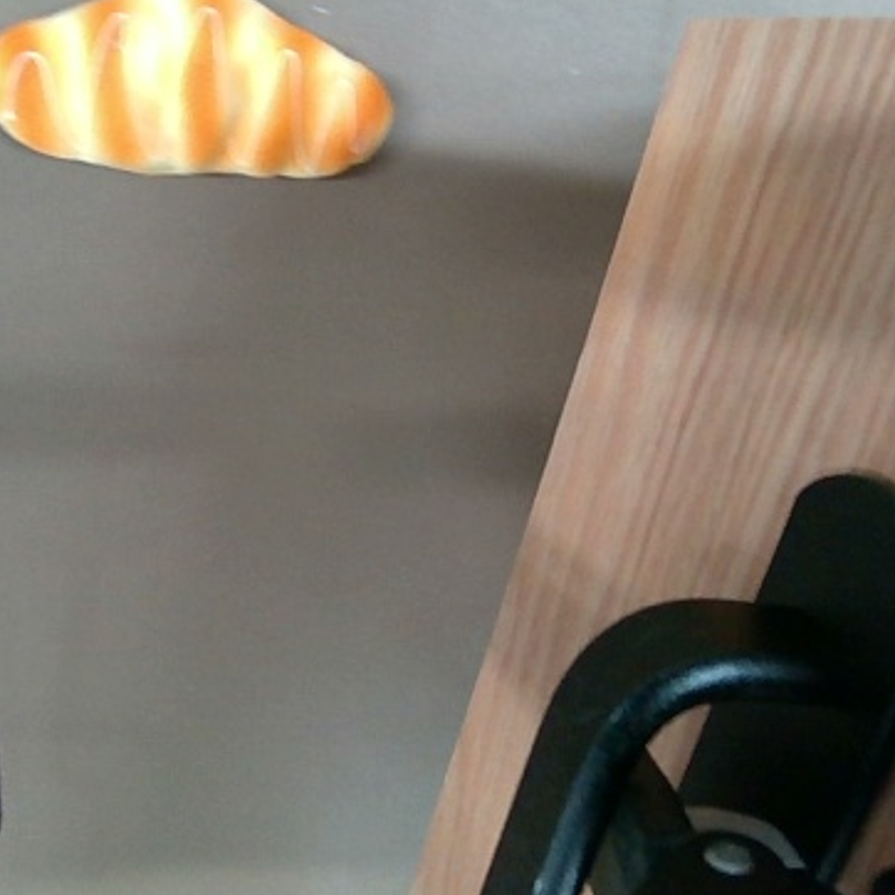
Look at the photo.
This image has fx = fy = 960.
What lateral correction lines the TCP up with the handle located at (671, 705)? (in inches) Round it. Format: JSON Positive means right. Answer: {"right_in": 2}
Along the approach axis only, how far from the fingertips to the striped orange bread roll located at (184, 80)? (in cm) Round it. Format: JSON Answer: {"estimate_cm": 16}
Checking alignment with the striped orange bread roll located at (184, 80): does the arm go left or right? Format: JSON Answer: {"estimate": "left"}
